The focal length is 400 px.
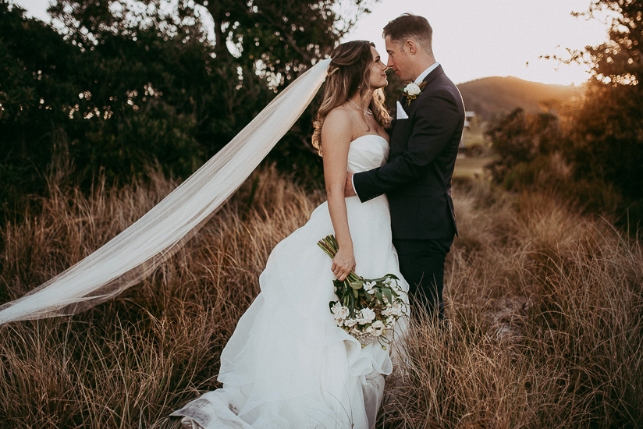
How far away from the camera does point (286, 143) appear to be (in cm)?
685

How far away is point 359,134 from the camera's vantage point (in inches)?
113

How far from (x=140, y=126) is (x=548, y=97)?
8.55 meters

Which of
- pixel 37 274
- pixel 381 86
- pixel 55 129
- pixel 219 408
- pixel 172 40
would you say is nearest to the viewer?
pixel 219 408

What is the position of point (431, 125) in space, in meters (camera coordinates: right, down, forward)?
(0.71, -0.58, 2.66)

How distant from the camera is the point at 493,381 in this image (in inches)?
96.6

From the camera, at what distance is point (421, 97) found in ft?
9.00

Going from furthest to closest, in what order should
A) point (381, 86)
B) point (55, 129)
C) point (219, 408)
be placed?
point (55, 129)
point (381, 86)
point (219, 408)

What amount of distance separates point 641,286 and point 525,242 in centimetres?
161

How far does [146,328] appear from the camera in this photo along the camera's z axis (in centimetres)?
341

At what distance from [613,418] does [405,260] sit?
1.62 meters

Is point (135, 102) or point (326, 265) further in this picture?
point (135, 102)

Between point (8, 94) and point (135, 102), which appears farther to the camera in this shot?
point (135, 102)

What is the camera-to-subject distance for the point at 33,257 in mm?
4101

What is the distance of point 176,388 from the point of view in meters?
2.89

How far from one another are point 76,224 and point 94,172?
1.07 meters

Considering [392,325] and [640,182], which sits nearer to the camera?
[392,325]

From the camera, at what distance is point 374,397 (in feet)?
8.52

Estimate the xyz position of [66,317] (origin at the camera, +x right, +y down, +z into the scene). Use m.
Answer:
(-2.26, 0.92, 3.47)

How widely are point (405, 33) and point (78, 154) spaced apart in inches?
179

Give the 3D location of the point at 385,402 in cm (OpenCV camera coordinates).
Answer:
(44, 131, 280)

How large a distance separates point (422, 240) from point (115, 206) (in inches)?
146

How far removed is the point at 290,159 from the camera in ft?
23.0
